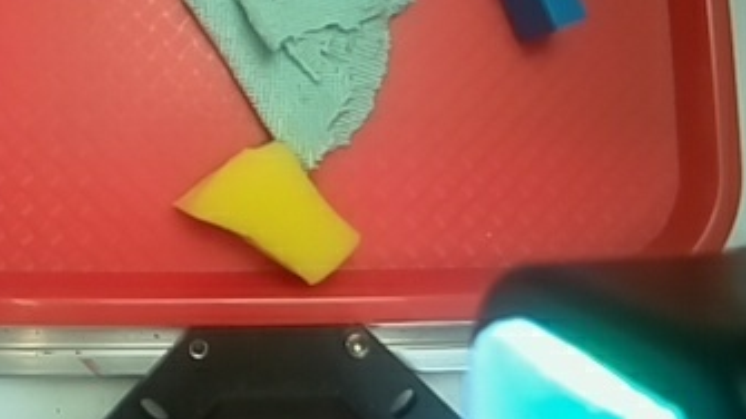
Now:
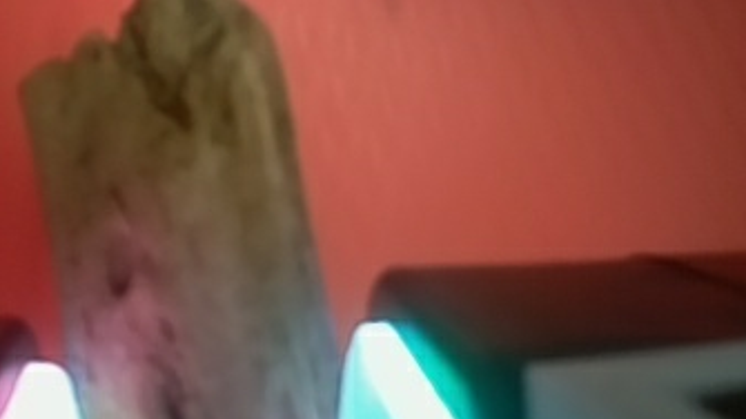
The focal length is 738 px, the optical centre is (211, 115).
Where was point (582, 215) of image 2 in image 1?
out of view
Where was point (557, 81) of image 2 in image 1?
out of view
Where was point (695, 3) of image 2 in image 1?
out of view
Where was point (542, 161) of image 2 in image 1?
out of view
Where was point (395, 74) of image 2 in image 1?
out of view
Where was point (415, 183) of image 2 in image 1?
out of view
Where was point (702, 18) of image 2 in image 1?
out of view
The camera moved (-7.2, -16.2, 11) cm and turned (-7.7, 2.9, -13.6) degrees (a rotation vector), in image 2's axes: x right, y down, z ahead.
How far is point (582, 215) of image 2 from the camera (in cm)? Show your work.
In image 1: out of view, so can't triangulate
Depth ≈ 17.1 cm
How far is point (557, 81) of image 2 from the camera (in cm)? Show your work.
In image 1: out of view, so can't triangulate
Depth ≈ 16.8 cm
